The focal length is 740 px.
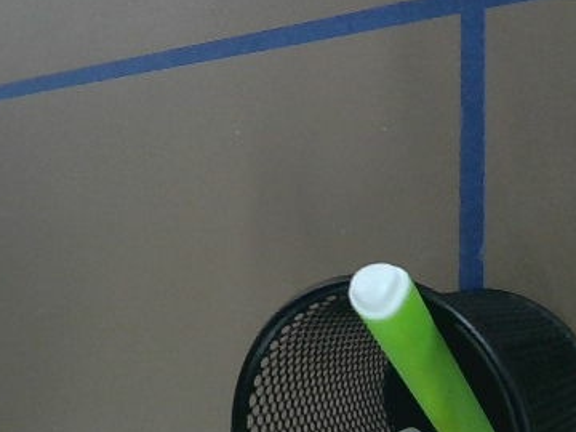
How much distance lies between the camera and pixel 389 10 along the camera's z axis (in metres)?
0.317

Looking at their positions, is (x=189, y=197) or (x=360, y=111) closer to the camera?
(x=360, y=111)

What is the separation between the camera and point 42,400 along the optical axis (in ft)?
1.384

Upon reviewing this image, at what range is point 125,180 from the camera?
399 millimetres

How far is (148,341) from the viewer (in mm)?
380

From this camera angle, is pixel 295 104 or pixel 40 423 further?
pixel 40 423

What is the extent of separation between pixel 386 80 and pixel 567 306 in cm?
11.8

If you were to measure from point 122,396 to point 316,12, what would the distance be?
0.218 meters

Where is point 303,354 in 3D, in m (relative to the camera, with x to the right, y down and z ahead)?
(0.005, 0.047, 0.252)

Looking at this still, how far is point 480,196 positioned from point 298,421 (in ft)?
0.363

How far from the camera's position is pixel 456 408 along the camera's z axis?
192 mm

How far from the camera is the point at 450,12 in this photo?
0.301 meters

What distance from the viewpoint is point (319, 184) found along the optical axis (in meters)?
0.330

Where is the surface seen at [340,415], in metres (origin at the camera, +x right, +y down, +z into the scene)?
(0.019, 0.072, 0.268)

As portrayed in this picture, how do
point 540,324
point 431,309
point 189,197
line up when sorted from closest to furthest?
point 431,309 < point 540,324 < point 189,197

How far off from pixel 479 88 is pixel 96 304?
234 millimetres

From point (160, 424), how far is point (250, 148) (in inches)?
5.71

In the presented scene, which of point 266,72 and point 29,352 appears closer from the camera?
point 266,72

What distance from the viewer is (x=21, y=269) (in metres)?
0.442

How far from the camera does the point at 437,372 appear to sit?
7.33 inches

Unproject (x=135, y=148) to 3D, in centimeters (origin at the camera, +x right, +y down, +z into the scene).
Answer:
(-8.3, -3.7, 39.8)

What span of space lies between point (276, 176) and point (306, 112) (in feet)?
0.108

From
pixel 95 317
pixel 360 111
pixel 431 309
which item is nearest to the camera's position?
pixel 431 309
